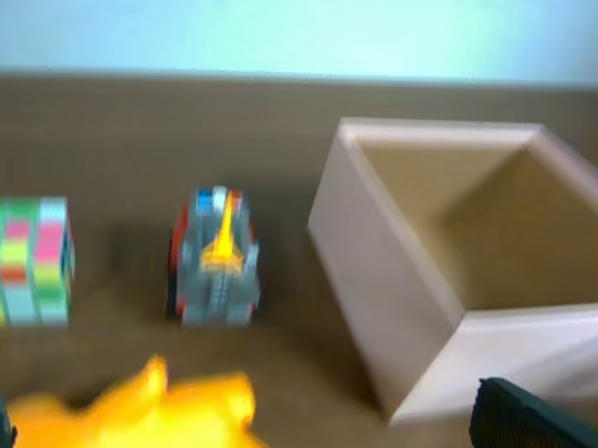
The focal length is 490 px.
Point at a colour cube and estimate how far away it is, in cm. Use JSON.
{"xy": [20, 247], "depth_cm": 29.5}
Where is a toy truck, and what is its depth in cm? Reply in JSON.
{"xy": [212, 250], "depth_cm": 29.3}
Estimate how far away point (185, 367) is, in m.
0.32
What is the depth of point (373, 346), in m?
0.32
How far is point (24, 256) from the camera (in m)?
0.29
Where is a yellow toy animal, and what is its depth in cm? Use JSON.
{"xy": [159, 445], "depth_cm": 21.7}
